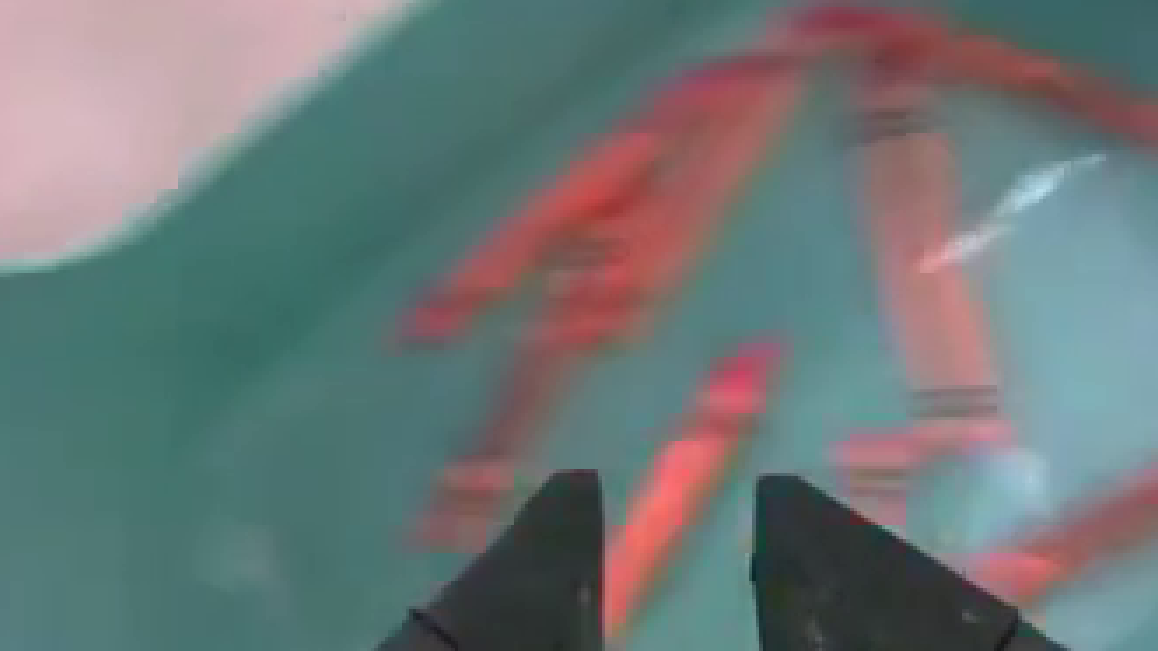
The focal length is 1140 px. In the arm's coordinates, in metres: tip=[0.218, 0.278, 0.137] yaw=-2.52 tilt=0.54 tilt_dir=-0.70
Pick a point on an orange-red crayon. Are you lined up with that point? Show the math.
Orange-red crayon: at (690, 467)
Going straight down, the gripper lands at: (725, 521)
Offset right in the image ≈ -0.007 m
Offset up in the image ≈ 0.011 m
Image right, in the arm's axes = (cos(yaw), sin(yaw)) = (cos(-2.52), sin(-2.52)) = (-0.813, -0.582)
Image up, in the arm's axes = (-sin(yaw), cos(yaw)) = (0.582, -0.813)
Move = offset right × image right + offset up × image up = -0.007 × (-0.813, -0.582) + 0.011 × (0.582, -0.813) = (0.012, -0.005) m
Target = tip + move = (0.218, 0.278) + (0.012, -0.005) = (0.230, 0.273) m
Length of the move = √(0.012² + (-0.005)²) = 0.013 m
Lined up (within 0.02 m)? 0.013 < 0.02, so yes
